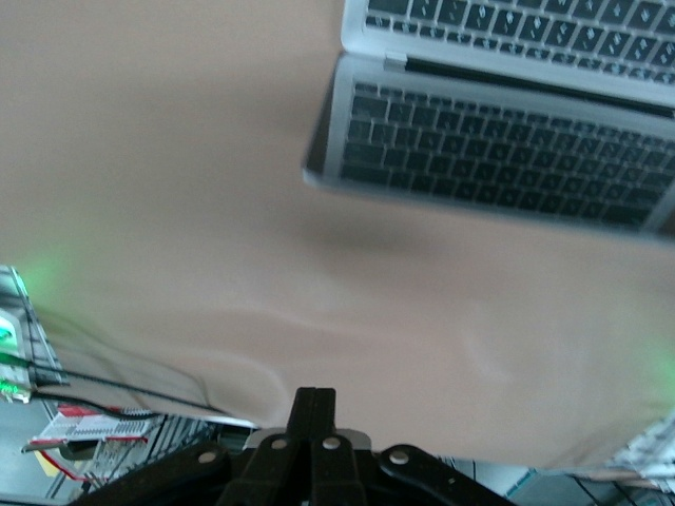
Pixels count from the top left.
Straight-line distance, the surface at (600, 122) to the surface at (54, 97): 426 millimeters.
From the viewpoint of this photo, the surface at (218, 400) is 572 millimeters away.
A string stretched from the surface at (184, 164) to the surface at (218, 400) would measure 358 millimeters.
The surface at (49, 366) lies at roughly 547 millimeters from the camera.
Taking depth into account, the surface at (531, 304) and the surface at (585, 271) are 62 millimeters apart.
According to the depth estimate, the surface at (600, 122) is 306 millimeters from the camera.
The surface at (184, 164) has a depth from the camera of 354 millimeters.
